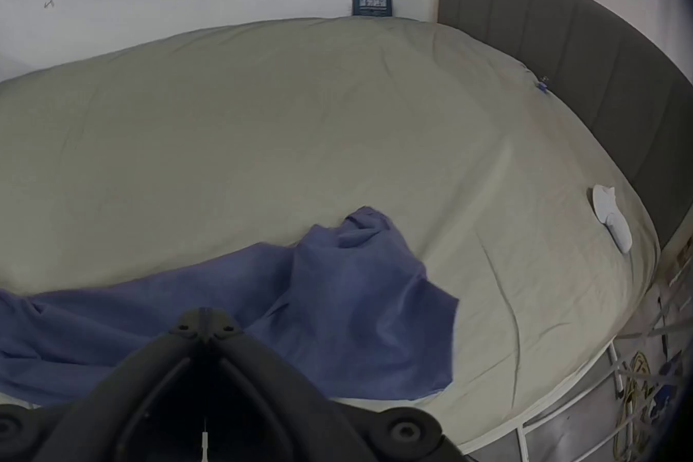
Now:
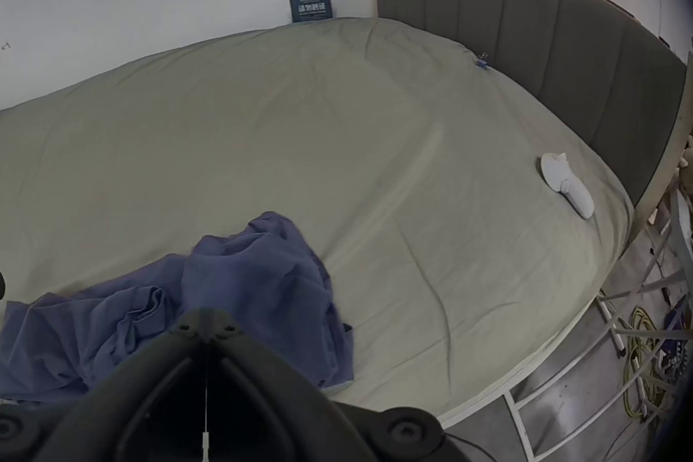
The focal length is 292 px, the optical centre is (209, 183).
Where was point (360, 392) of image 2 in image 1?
[446, 400]
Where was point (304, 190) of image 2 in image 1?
[392, 188]
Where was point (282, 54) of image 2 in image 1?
[349, 46]
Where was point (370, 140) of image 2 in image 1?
[450, 147]
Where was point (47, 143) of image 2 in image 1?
[93, 106]
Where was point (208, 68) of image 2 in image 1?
[273, 49]
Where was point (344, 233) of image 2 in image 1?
[434, 238]
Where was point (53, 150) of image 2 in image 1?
[101, 113]
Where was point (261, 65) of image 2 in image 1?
[329, 53]
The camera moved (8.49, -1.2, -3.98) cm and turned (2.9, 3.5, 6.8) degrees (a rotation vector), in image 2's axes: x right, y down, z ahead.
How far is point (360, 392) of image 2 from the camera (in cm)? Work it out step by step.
Same point in image 1: (446, 400)
Lens distortion: too large to triangulate
Depth by eye ≈ 19.4 cm
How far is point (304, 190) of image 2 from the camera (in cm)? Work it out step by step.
Same point in image 1: (392, 188)
Lens distortion: too large to triangulate
Depth by eye ≈ 37.9 cm
